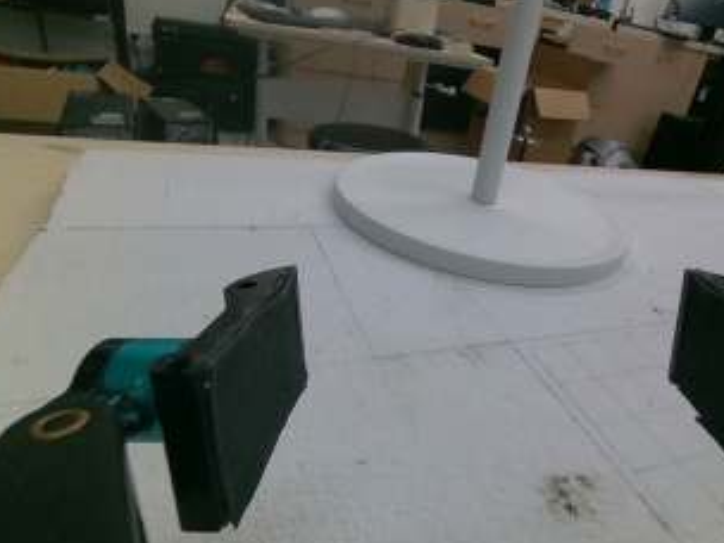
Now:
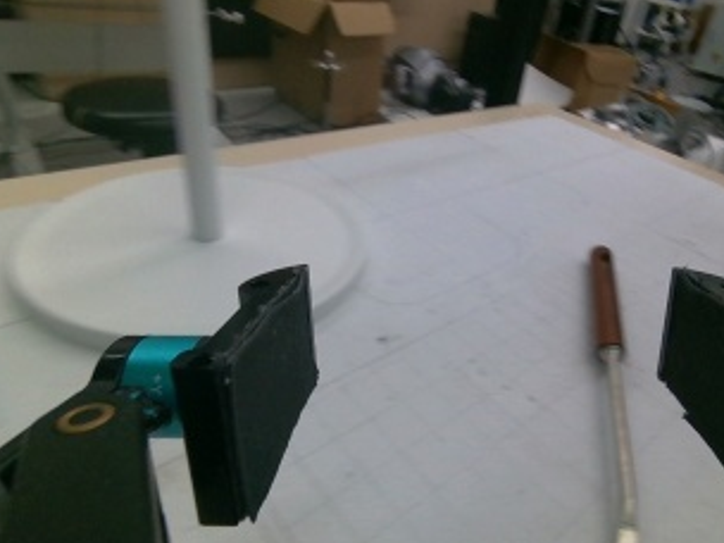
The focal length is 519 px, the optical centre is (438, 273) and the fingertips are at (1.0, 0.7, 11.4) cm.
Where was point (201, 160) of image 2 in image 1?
[496, 141]
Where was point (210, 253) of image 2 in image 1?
[487, 213]
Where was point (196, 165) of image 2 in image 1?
[489, 144]
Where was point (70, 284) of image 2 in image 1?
[383, 206]
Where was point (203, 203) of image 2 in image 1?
[489, 175]
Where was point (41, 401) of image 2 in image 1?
[365, 278]
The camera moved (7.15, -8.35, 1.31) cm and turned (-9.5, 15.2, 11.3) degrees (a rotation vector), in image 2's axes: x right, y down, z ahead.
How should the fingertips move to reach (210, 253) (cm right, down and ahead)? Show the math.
In image 1: (487, 213)
Lens distortion: small
Corrected for the turn = (487, 213) rotated by (9.5, -15.2, -11.3) degrees = (326, 127)
Disparity in y = 127 − 253 = -126 px
Pixels from centre = 127 − 273 = -146 px
Depth = (focal length × move down − pixels from centre × move ahead) ÷ disparity = (519 × (-8.35) − (-146) × 1.31) ÷ (-126) = (-4333.65 − (-191.26)) ÷ (-126) = -4142.39 ÷ (-126) = 32.9 cm
Right of the camera = (x − centre x) × depth ÷ focal length = (210 − 438) × 32.9 ÷ 519 = -14.5 cm
Down from the camera = (y − centre y) × depth ÷ focal length = (253 − 273) × 32.9 ÷ 519 = -1.3 cm
Offset = (right, down, depth) − fingertips = (-14.5, -1.3, 32.9) − (1.0, 0.7, 11.4) = (-15.5, -2.0, 21.5) cm
Between the fingers? no
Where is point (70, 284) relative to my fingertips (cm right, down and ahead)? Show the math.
In image 1: (383, 206)
Lens distortion: small
Corrected for the turn = (383, 206) rotated by (9.5, -15.2, -11.3) degrees = (209, 136)
Disparity in y = 136 − 284 = -148 px
Pixels from centre = 136 − 273 = -137 px
Depth = (focal length × move down − pixels from centre × move ahead) ÷ disparity = (519 × (-8.35) − (-137) × 1.31) ÷ (-148) = (-4333.65 − (-179.47)) ÷ (-148) = -4154.18 ÷ (-148) = 28.1 cm
Right of the camera ≈ -20.2 cm
Down from the camera ≈ 0.6 cm
Offset = (right, down, depth) − fingertips = (-20.2, 0.6, 28.1) − (1.0, 0.7, 11.4) = (-21.2, -0.1, 16.7) cm
Between the fingers? no
